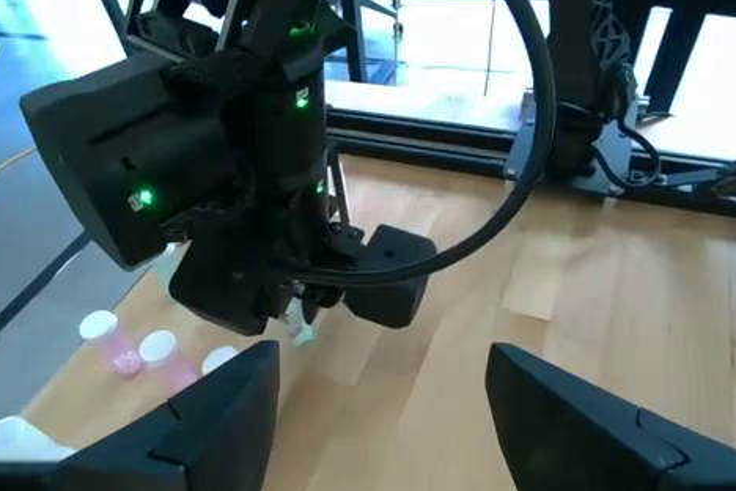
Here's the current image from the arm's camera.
Which way should I jog the tool to line it up with the pink bottle near 101,332, left or right?
left

Determine the axial distance between the fingertips and the pink bottle near 101,332. (in mm) Just the number.
250

